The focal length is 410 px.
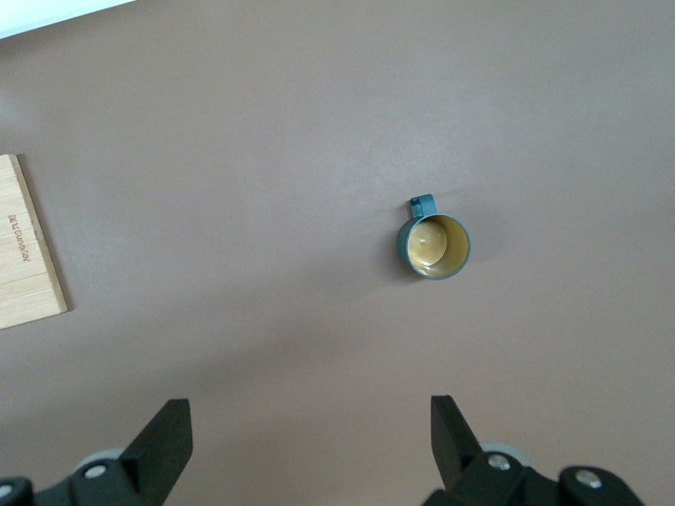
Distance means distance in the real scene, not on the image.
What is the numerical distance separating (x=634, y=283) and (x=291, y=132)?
558 mm

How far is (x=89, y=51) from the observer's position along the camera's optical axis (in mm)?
576

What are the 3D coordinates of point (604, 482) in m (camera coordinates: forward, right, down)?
(0.093, 0.061, 0.052)

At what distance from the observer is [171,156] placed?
591 mm

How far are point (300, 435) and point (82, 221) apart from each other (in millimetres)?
462

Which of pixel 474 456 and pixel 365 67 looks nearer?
pixel 474 456

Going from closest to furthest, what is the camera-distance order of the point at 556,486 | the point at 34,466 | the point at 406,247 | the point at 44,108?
the point at 556,486 → the point at 406,247 → the point at 44,108 → the point at 34,466

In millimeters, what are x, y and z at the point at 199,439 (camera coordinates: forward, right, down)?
(635, -219, 289)

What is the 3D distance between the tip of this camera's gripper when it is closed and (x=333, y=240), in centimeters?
44.7

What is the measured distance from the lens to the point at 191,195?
59.7 centimetres

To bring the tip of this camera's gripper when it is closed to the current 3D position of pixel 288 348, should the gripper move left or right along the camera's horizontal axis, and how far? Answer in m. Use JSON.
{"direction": "left", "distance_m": 0.067}

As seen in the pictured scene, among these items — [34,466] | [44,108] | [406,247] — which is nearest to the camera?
[406,247]

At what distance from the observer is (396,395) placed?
2.059 feet

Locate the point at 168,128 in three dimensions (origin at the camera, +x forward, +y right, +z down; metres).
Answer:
(0.587, -0.248, -0.183)

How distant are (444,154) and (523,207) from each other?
0.462 feet

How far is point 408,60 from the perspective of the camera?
0.58 m

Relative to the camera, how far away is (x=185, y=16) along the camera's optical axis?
1.872 feet

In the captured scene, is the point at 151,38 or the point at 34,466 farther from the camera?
the point at 34,466

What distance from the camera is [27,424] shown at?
0.63 meters

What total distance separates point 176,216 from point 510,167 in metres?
0.49

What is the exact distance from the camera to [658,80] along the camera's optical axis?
0.58 metres

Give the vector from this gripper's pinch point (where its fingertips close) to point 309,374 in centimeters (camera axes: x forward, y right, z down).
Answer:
(46.1, -3.6, 12.4)

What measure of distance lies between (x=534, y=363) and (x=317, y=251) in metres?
0.37

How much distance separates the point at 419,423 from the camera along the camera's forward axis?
63.2cm

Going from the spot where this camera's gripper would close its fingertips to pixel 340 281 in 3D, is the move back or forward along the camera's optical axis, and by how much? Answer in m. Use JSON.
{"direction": "forward", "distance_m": 0.446}

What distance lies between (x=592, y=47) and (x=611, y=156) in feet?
0.51

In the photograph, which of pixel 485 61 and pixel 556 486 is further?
pixel 485 61
